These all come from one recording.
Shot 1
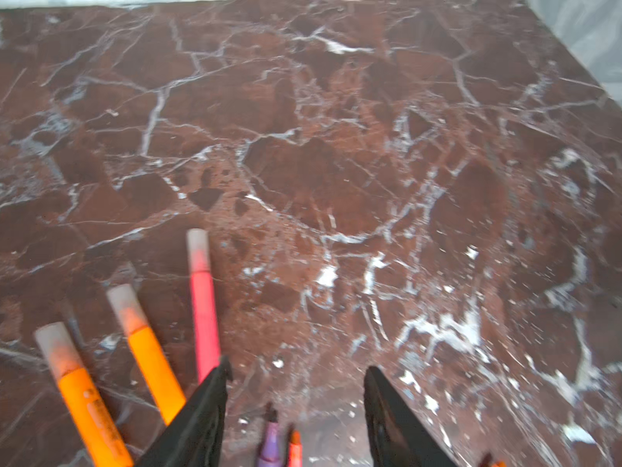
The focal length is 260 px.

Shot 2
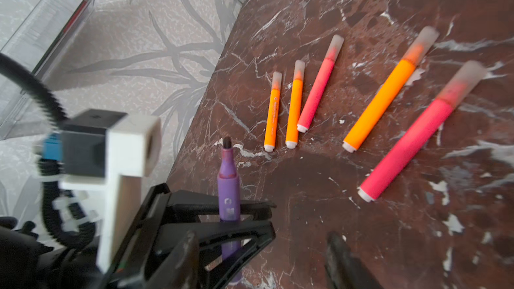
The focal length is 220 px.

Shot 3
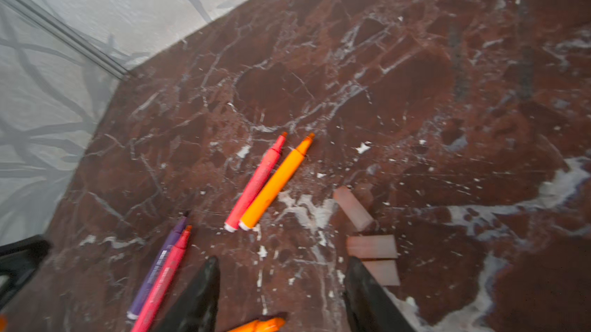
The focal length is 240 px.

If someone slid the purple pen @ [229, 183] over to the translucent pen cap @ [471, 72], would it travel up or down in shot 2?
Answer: up
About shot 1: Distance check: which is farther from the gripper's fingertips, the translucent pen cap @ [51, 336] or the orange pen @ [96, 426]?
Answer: translucent pen cap
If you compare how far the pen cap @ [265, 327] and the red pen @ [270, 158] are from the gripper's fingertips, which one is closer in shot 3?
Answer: pen cap
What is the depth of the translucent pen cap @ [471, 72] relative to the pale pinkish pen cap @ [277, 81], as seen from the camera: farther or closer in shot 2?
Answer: closer
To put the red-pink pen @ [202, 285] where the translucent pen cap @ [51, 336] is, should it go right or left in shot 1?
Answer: left
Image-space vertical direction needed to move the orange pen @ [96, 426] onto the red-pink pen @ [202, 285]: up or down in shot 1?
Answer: up
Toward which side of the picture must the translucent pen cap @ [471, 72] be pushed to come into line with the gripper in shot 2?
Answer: left
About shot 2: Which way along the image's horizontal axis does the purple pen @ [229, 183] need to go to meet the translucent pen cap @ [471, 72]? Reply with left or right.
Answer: right
